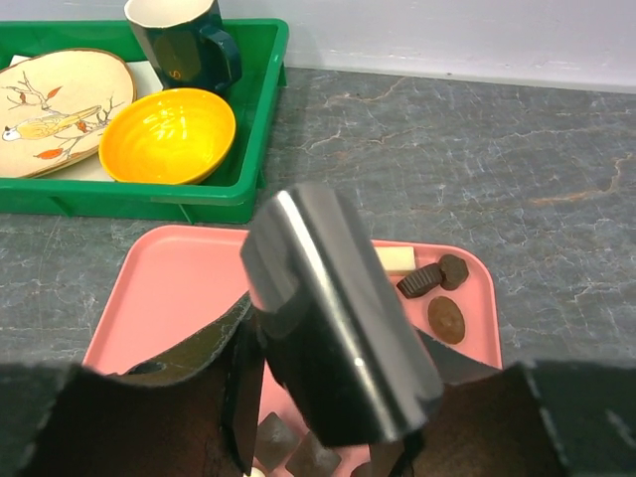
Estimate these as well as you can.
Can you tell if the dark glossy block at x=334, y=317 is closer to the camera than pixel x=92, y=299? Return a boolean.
true
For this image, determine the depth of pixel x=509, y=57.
449 millimeters
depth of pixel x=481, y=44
444 millimeters
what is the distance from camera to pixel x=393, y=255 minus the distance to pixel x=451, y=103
-114 millimeters
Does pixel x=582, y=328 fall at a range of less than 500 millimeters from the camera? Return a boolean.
true
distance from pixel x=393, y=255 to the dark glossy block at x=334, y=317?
254 millimeters
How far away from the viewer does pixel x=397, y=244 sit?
326 millimeters
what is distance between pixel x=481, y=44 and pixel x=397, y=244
285 millimeters
